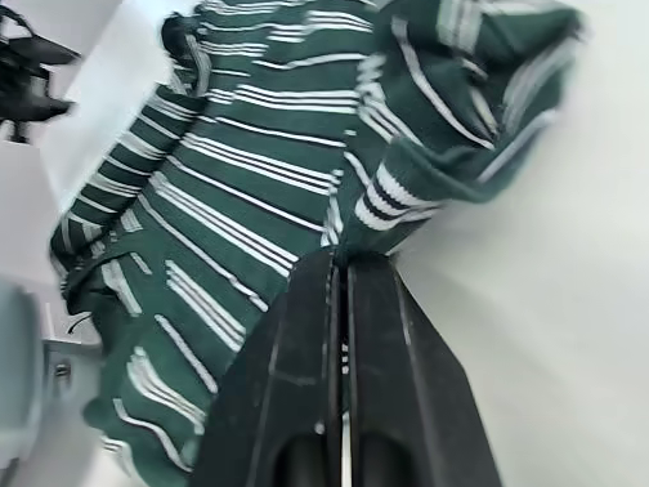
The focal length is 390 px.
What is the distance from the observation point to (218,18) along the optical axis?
344 mm

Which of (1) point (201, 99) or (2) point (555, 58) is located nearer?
(2) point (555, 58)

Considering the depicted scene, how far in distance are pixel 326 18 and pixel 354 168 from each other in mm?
110

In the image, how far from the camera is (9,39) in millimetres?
319

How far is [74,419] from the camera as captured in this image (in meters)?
0.205

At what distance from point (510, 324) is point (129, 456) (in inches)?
6.18

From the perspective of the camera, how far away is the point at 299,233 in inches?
6.53

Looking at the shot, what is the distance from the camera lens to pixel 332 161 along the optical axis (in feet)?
0.570

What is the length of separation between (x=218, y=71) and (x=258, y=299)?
212 mm

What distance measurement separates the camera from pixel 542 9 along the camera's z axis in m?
0.123

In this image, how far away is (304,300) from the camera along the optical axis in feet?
0.228

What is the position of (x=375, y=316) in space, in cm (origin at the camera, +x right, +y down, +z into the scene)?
(0.9, 1.2, 6.5)

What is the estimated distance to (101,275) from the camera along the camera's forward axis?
11.03 inches

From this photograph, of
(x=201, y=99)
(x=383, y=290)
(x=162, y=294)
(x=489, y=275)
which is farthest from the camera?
(x=201, y=99)

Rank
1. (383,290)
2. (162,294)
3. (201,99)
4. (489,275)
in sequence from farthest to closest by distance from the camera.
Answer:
(201,99)
(162,294)
(489,275)
(383,290)

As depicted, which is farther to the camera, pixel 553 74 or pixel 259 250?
pixel 259 250

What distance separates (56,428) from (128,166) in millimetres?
182

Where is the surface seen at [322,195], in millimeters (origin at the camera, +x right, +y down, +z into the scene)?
(-1, -21, 168)

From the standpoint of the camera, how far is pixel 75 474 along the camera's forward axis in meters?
0.209

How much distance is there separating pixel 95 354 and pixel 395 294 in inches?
9.44

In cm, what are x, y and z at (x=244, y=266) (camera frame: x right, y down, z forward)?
(-3.7, 1.0, 17.9)

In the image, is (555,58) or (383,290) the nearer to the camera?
(383,290)

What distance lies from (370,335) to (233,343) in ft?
0.360
